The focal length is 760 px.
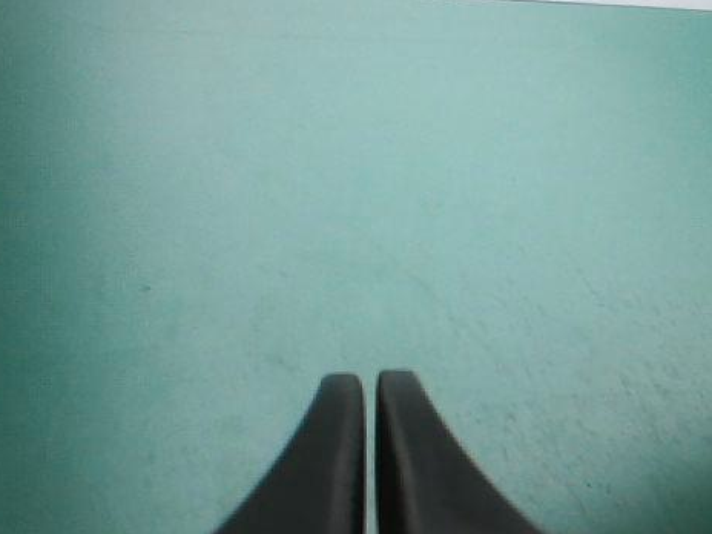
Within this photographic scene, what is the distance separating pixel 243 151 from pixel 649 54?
13.68 inches

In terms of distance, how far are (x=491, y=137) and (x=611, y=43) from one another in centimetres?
17.0

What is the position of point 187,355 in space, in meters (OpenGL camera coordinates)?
(-0.077, -0.041, -0.354)

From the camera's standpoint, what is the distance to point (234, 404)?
34.6 cm

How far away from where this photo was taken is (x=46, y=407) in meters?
0.327

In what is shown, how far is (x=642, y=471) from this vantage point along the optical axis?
0.378 m

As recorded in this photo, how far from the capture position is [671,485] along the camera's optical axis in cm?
37.7

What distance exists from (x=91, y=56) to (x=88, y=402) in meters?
0.218

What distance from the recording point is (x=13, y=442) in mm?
316

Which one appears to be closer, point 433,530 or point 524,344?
point 433,530

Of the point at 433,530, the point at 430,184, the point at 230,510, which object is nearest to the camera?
the point at 433,530

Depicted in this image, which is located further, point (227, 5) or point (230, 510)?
point (227, 5)

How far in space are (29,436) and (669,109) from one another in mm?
468

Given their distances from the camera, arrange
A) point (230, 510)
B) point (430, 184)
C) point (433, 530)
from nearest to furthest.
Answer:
1. point (433, 530)
2. point (230, 510)
3. point (430, 184)

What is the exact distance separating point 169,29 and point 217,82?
51mm

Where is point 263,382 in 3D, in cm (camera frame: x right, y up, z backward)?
(-4.3, -5.4, -35.5)

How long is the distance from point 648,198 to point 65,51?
37.1cm

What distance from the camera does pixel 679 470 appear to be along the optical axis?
1.257ft

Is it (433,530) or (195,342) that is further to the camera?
(195,342)

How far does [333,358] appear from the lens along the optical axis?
14.63 inches

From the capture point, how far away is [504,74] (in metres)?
0.529

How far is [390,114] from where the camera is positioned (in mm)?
478

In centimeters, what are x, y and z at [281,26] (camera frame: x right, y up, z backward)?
(-5.0, 16.1, -50.0)
